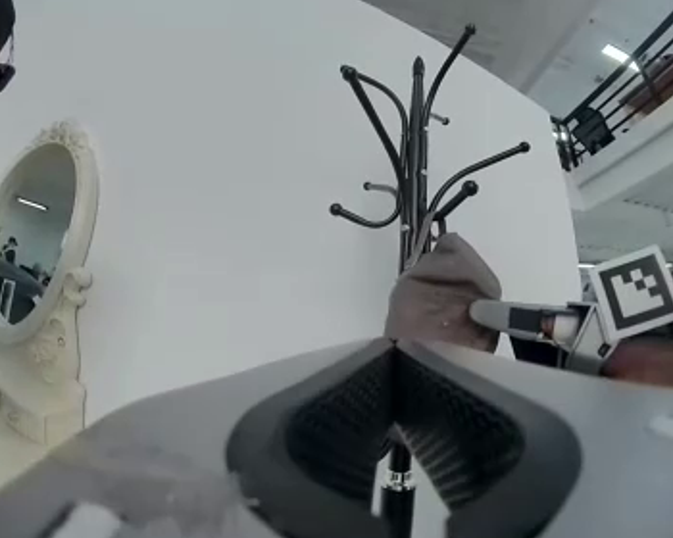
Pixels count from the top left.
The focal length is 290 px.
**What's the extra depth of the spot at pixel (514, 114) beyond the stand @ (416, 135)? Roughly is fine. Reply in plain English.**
The spot at pixel (514, 114) is farther from the camera than the stand @ (416, 135) by 391 millimetres.

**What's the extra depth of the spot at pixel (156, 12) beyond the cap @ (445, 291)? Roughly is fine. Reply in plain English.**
The spot at pixel (156, 12) is farther from the camera than the cap @ (445, 291) by 520 millimetres.

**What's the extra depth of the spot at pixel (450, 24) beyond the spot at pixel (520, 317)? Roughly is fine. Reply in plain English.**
The spot at pixel (450, 24) is farther from the camera than the spot at pixel (520, 317) by 3081 millimetres.

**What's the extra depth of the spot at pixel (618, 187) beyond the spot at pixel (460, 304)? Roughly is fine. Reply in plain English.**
The spot at pixel (618, 187) is farther from the camera than the spot at pixel (460, 304) by 1682 millimetres.

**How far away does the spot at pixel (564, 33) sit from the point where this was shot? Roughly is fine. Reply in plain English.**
The spot at pixel (564, 33) is at a depth of 2310 millimetres.

